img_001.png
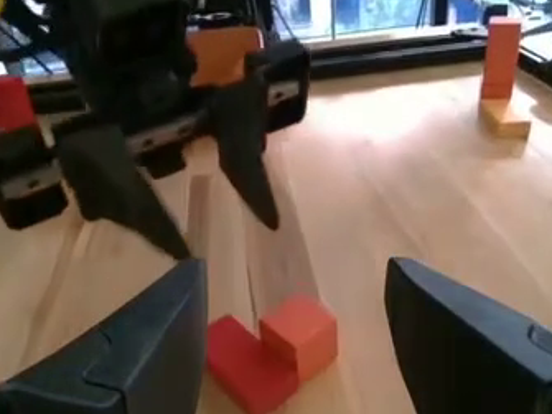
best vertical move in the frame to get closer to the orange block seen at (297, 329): down
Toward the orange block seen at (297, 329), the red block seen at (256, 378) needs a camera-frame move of 22mm to the right, 23mm up and 9mm forward.
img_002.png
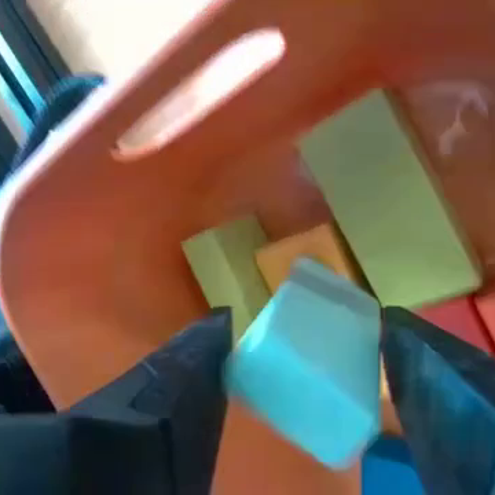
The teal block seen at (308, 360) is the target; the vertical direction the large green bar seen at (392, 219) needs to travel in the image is down.
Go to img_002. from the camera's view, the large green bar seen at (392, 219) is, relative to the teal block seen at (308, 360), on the right.
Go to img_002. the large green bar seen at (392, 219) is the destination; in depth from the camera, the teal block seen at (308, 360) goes farther
